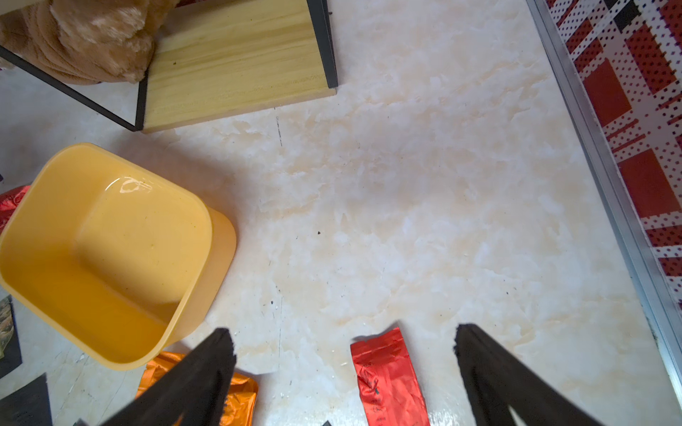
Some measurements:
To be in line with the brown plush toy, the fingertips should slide 12.2 inches to the left.
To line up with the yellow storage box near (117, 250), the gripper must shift left.
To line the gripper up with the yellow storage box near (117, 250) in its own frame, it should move 11.8 inches to the left and 3.8 inches down.
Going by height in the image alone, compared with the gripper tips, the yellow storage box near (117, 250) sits higher.
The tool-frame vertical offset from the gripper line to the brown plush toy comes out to 5.1 inches up.
